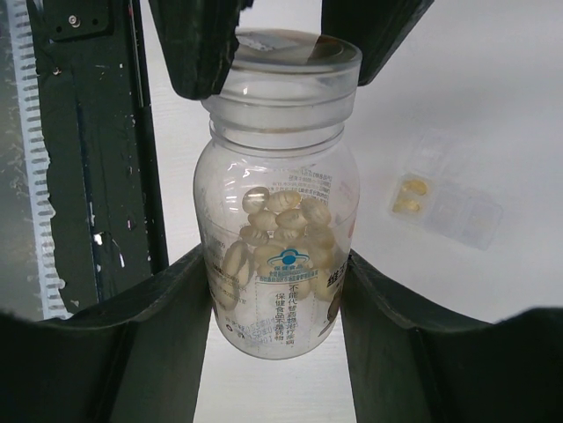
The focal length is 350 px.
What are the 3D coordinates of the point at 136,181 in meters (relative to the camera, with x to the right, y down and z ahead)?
(-0.146, -0.029, 0.344)

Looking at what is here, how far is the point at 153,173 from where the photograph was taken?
0.345m

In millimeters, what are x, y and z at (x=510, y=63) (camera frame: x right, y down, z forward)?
(196, -127, 293)

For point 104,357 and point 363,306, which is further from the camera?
point 363,306

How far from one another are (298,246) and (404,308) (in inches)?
1.18

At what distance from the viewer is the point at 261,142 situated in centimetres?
8.0

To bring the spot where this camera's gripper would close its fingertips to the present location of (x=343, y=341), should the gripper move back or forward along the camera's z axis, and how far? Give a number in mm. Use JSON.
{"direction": "forward", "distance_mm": 168}

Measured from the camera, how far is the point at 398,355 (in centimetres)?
6.7

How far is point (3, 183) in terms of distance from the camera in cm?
36.2

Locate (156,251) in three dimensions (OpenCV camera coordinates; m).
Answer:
(-0.127, 0.040, 0.344)

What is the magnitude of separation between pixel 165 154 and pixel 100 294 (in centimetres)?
15.9

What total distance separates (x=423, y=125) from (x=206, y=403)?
0.334 metres

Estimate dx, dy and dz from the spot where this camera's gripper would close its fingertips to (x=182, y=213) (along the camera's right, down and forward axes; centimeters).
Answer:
(-9.6, -1.5, 18.8)

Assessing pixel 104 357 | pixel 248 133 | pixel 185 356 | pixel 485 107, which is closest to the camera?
pixel 104 357

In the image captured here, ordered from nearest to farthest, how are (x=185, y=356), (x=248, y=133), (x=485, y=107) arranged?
(x=248, y=133)
(x=185, y=356)
(x=485, y=107)

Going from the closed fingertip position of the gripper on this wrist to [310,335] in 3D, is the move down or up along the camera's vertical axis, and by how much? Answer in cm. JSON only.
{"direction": "down", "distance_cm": 2.4}

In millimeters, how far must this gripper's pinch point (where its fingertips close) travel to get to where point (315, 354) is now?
210

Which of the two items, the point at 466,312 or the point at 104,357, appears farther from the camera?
the point at 466,312

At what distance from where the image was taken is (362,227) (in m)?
0.312

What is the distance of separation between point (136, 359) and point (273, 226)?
42 mm

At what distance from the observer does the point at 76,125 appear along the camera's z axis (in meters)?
0.349

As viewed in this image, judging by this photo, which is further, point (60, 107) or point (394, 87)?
point (60, 107)

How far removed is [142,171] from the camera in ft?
1.129

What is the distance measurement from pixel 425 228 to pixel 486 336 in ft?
0.921

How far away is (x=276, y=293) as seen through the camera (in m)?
0.100

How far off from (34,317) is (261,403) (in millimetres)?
254

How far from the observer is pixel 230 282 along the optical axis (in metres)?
0.103
